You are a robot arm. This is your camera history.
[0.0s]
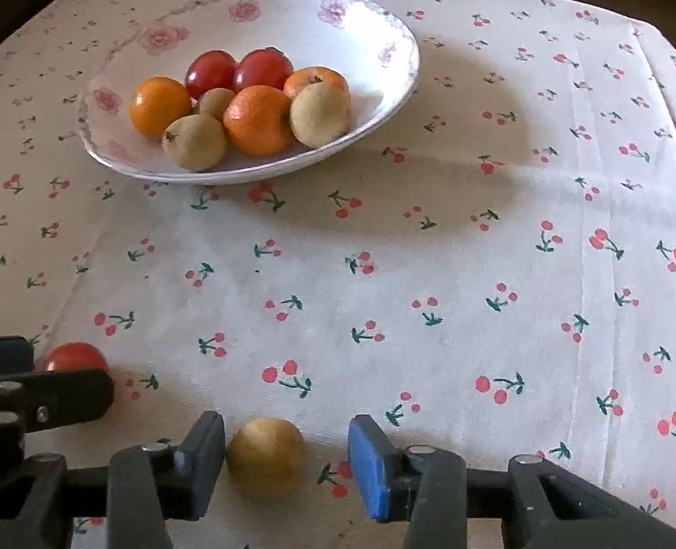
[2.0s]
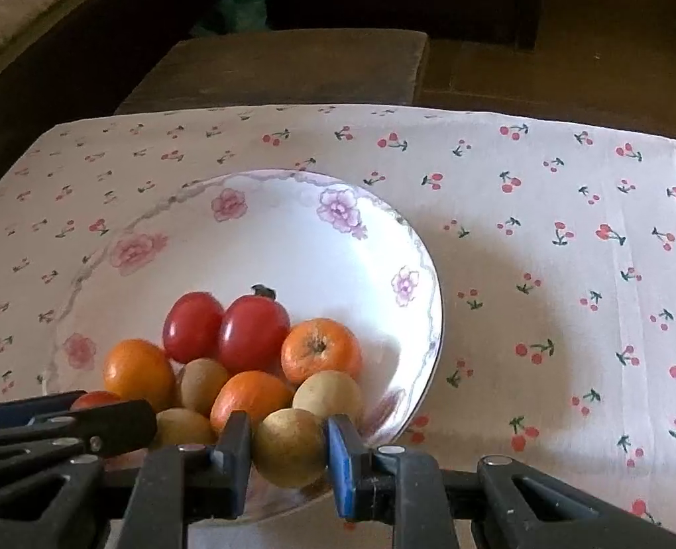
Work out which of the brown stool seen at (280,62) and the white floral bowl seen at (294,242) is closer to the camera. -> white floral bowl
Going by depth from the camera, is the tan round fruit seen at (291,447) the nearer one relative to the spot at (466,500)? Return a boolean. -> false
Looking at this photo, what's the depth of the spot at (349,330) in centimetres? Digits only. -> 23.0
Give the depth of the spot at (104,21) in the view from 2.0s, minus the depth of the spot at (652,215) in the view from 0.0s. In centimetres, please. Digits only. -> 31.2
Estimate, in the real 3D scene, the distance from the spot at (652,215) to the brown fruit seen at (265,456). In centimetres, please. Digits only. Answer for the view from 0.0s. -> 21.7
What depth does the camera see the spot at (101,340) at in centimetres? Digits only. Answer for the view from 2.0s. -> 23.2
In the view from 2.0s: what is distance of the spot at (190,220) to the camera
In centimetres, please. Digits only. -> 26.9
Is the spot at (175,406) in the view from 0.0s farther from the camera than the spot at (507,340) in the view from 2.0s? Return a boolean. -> false
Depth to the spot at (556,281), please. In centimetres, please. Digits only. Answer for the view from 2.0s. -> 23.9
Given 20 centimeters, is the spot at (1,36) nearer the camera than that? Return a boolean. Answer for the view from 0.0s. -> false
